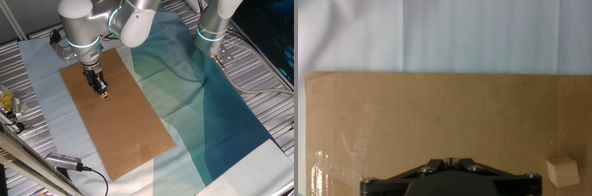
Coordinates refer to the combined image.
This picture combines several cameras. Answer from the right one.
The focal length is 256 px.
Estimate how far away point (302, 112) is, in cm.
35.3
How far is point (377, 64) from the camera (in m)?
0.356
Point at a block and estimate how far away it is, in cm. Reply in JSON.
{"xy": [562, 171], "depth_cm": 33.8}
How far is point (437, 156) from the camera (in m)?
0.355
